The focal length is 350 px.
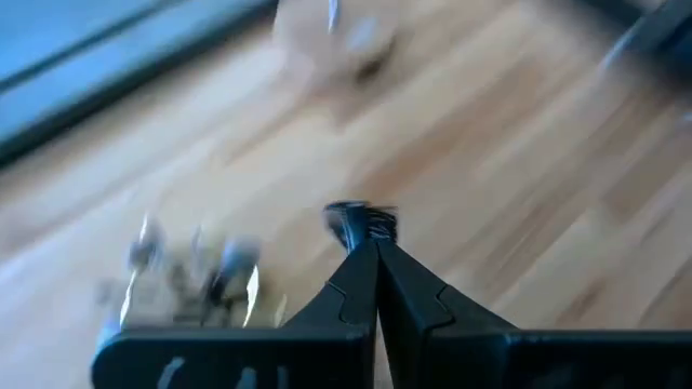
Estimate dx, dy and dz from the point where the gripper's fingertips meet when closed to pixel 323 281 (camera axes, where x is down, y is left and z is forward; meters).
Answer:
(0.053, 0.032, 0.197)

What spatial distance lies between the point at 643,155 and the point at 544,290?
6.97 inches

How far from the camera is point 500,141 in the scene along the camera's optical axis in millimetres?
352

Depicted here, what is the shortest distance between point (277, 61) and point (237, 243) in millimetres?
209

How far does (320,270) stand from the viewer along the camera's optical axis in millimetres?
309

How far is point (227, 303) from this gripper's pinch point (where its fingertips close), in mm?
231

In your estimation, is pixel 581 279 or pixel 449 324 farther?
pixel 581 279

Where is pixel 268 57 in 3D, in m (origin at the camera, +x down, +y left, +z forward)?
(-0.159, 0.090, 0.393)

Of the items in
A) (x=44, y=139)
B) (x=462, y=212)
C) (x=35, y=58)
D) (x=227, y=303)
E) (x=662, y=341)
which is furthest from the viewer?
(x=35, y=58)

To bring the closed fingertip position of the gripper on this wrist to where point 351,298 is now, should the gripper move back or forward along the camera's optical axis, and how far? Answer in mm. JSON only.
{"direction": "back", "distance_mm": 42}

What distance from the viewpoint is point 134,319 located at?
0.298m

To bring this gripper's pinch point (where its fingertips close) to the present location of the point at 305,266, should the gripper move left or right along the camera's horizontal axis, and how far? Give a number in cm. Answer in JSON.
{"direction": "left", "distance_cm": 4.8}

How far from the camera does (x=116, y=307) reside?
0.301 m

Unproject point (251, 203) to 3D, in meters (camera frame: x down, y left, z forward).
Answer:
(0.005, 0.092, 0.332)

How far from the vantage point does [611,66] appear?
0.379 metres

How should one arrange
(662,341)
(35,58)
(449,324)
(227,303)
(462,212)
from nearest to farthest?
(662,341) → (449,324) → (227,303) → (462,212) → (35,58)

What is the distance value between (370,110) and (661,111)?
11.77 inches

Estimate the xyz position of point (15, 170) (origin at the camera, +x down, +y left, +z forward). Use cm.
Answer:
(-2.9, 33.4, 34.8)

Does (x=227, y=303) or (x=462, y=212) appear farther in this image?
(x=462, y=212)

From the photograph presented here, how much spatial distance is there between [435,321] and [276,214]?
0.280 m

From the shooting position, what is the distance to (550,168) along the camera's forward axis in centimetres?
34.0

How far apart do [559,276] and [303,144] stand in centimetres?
26.6

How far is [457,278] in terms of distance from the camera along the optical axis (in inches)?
12.02

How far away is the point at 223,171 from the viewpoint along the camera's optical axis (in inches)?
13.55

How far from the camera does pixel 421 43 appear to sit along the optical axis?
1.304 ft

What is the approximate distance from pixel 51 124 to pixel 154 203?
14.4cm

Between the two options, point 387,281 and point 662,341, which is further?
point 387,281
